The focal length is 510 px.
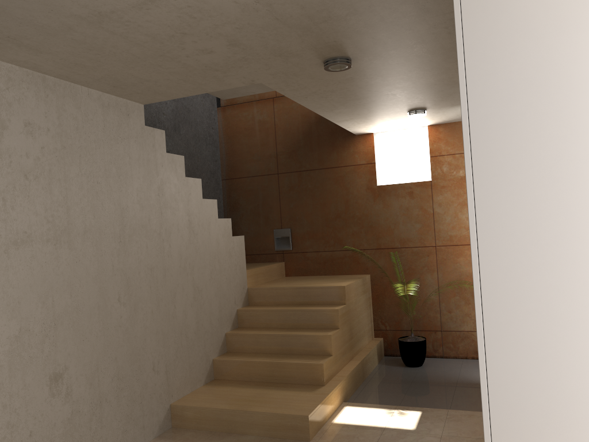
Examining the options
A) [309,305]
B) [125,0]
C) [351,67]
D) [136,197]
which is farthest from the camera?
[309,305]

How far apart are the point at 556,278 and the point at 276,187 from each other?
15.9ft

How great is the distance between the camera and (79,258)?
321cm

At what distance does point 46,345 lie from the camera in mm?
2947

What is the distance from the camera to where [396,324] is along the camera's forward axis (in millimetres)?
5698

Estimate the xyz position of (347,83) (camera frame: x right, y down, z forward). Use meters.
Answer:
(0.39, -0.99, 3.70)

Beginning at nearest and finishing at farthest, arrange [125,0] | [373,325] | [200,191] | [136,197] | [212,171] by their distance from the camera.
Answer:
[125,0], [136,197], [200,191], [373,325], [212,171]

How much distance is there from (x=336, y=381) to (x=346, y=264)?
6.14 feet

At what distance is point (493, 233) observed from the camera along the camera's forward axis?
1579 millimetres

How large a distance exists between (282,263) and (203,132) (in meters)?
1.85

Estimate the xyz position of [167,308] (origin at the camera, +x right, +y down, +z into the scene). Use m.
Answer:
(-1.00, 0.69, 4.02)

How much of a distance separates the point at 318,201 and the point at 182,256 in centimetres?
223

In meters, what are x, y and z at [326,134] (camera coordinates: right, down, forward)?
(0.38, -1.01, 5.98)

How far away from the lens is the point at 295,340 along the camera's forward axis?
4540 millimetres

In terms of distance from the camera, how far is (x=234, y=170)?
6445 millimetres

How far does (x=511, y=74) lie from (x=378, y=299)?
4.43 m

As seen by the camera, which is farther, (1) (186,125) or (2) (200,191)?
(1) (186,125)

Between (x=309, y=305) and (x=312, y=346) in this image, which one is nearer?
(x=312, y=346)

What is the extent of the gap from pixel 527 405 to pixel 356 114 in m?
3.57

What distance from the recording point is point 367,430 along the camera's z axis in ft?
12.0

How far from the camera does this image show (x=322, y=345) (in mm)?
4445

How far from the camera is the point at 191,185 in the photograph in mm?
4438

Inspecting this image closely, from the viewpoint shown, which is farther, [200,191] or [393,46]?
[200,191]
